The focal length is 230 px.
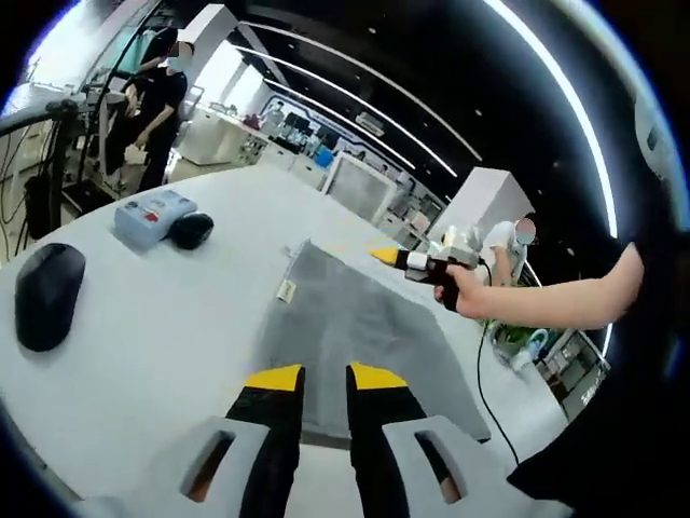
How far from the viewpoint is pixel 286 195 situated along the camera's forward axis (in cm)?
67.0

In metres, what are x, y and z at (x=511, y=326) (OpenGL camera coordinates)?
(0.726, -0.261, -0.695)

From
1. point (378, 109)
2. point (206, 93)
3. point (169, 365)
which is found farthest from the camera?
point (378, 109)

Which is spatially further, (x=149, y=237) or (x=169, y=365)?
(x=149, y=237)

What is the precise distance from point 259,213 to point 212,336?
31.9cm

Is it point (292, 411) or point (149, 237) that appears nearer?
point (292, 411)

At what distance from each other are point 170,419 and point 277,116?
20.247 ft

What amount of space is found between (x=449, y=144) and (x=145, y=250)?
4969 millimetres

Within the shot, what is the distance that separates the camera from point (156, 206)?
0.658 feet

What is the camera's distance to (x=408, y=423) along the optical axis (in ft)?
0.182

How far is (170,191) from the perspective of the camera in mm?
245

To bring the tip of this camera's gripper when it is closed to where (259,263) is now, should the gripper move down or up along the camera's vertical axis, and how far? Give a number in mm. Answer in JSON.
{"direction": "up", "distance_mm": 49}

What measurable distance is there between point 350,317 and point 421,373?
0.449 ft

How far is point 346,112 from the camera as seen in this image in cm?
532.9

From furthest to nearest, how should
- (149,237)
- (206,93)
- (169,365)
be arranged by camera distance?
(206,93) → (149,237) → (169,365)

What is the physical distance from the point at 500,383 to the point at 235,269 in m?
0.691

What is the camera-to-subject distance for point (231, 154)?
10.911ft

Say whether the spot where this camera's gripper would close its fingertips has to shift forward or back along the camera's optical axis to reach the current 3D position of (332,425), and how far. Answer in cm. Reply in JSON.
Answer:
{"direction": "forward", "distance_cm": 3.4}

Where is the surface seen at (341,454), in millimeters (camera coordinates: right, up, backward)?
(6, -154, -135)

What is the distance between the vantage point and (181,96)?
1128 mm

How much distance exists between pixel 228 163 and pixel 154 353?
4184 millimetres

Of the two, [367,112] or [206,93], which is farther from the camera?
[367,112]

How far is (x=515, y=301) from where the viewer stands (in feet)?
0.881

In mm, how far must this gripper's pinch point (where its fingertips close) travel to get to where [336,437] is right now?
99

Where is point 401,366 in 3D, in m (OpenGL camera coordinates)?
(0.093, -0.142, -0.281)

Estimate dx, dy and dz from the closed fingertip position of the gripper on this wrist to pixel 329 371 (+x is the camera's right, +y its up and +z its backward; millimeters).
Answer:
(-2, -60, -89)

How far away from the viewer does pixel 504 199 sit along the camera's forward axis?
2734mm
